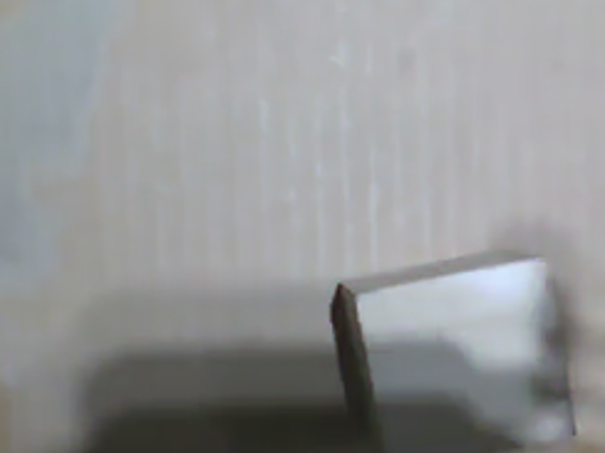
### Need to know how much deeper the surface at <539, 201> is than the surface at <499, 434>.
2 in

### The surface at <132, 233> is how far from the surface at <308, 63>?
3 in

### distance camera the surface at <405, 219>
13 in

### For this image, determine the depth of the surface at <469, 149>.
13 in

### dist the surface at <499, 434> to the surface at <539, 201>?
3 in

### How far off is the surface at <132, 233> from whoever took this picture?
13 in

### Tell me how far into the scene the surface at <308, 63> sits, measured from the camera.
13 in

